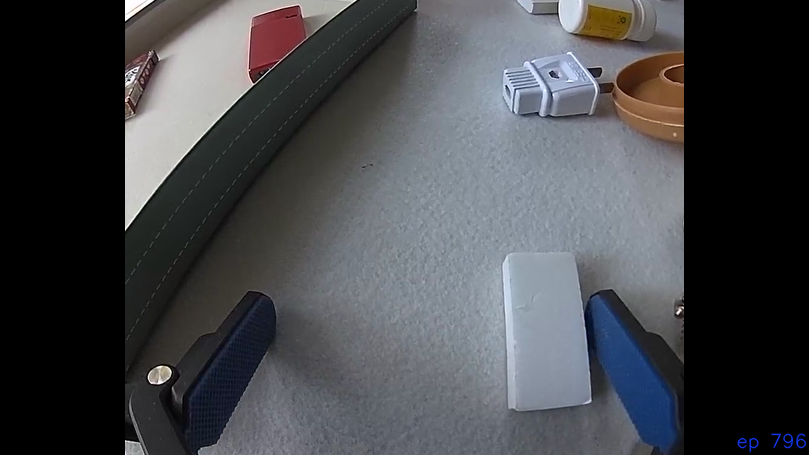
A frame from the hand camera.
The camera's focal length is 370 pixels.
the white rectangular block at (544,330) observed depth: 10.1 cm
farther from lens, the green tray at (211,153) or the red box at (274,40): the red box
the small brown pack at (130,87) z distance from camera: 17.0 cm
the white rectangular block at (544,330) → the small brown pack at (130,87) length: 25.2 cm
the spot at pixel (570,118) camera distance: 15.6 cm
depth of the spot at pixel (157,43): 22.1 cm
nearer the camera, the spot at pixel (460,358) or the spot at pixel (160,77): the spot at pixel (460,358)
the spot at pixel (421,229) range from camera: 13.1 cm
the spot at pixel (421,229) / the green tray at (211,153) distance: 8.1 cm
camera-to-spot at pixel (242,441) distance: 9.5 cm
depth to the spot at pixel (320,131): 16.0 cm
